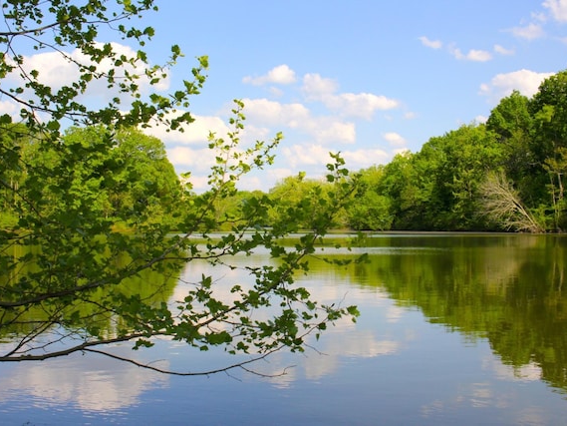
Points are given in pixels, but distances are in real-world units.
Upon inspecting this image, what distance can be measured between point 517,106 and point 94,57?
7704 cm

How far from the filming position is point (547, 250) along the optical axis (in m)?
34.2

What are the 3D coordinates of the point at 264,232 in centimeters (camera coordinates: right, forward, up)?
(-12, 438, -12)

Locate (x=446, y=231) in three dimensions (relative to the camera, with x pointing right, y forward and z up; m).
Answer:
(17.66, 77.59, -2.05)

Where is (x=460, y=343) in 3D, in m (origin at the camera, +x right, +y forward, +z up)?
(2.60, 10.54, -1.92)

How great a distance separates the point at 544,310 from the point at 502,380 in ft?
20.6

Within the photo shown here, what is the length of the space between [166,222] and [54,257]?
2.70 feet

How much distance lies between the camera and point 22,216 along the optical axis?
13.7 feet

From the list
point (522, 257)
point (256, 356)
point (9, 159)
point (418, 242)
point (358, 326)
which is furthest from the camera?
point (418, 242)

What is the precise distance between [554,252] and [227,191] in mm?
29954

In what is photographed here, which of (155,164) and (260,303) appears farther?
(155,164)

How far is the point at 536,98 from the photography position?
6791 cm

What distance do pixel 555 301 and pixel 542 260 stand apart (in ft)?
42.3

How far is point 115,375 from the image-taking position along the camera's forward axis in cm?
865

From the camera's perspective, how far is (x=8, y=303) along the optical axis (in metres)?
4.14

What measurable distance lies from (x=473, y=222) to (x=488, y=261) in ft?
156

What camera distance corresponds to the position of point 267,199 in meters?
4.43

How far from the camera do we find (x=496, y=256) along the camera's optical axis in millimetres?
30404

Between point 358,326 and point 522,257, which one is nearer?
point 358,326

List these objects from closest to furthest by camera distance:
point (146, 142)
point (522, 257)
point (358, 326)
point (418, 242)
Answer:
point (358, 326)
point (522, 257)
point (418, 242)
point (146, 142)

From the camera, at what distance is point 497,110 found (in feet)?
255

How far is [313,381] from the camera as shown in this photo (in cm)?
818

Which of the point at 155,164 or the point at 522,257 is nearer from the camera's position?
the point at 522,257
